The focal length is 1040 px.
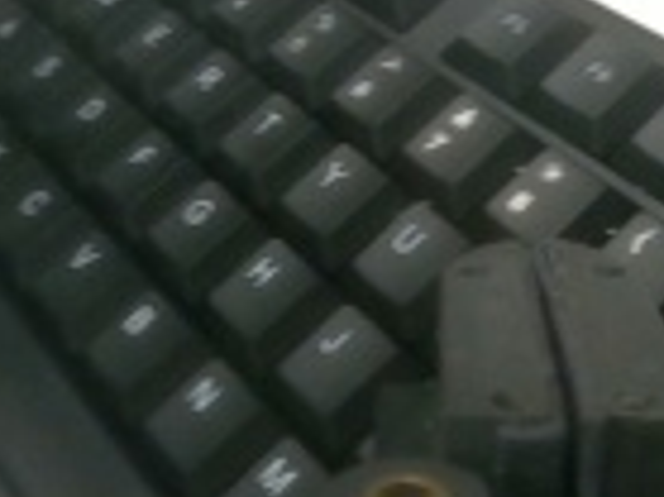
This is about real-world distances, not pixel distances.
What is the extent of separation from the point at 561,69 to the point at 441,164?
0.081 feet

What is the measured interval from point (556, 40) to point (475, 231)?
3.7 cm

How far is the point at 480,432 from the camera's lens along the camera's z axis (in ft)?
0.25

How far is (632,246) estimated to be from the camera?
14.1cm

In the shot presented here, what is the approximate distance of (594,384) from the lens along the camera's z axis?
0.08 metres

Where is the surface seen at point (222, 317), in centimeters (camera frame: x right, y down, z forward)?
(-1.6, 1.1, 16.2)

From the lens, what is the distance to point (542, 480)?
7.7 cm

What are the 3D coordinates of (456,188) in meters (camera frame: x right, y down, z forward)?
(0.019, -0.009, 0.158)

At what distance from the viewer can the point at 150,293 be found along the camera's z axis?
0.552 feet

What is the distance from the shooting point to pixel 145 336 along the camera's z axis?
0.16m

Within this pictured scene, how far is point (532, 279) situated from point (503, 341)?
1.7 cm

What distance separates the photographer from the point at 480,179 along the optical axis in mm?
158

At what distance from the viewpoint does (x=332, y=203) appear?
6.46 inches

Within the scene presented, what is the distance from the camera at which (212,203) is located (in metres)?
0.17

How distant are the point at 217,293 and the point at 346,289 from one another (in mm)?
20

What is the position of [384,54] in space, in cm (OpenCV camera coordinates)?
(0.9, -3.3, 17.8)

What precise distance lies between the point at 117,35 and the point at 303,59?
45mm
